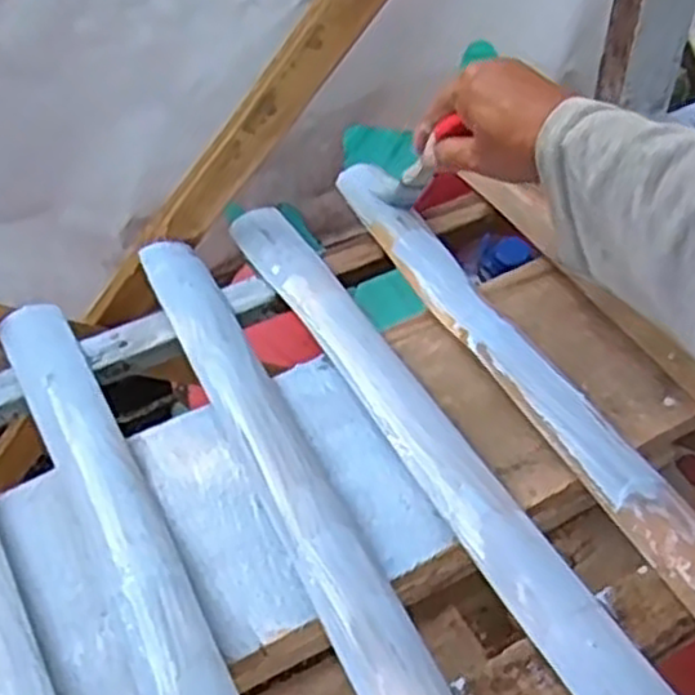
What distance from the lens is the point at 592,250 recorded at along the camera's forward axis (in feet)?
1.610

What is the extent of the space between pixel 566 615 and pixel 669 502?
0.295 ft

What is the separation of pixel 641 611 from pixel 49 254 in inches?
35.18

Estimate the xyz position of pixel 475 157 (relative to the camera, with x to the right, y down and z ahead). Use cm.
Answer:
(7.5, -11.1, 52.9)

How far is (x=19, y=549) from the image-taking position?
529mm

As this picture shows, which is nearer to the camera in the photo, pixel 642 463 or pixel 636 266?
pixel 636 266

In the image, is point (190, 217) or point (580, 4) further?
point (580, 4)

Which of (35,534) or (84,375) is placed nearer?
(35,534)

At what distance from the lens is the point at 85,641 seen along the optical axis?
1.602 feet

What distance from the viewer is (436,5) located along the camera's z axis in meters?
1.145

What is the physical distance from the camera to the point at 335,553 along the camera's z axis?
0.477m

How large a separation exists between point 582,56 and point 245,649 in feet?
3.039

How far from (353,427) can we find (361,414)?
10 millimetres

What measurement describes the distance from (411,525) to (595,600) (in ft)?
0.387

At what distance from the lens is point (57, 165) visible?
1.080m

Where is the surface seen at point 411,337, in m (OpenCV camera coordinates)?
(0.045, -0.007, 0.616)

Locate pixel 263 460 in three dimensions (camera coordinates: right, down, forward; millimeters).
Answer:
(-49, 67, 525)

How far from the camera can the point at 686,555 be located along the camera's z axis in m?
0.455

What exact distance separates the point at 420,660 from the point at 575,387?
0.671 feet

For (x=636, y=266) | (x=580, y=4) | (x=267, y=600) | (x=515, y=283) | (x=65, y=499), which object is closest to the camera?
(x=636, y=266)

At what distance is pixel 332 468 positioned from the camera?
54.6 centimetres

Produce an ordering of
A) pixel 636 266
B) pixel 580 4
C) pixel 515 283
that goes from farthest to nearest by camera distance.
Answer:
pixel 580 4 → pixel 515 283 → pixel 636 266

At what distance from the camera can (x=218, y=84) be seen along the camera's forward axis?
110.5cm
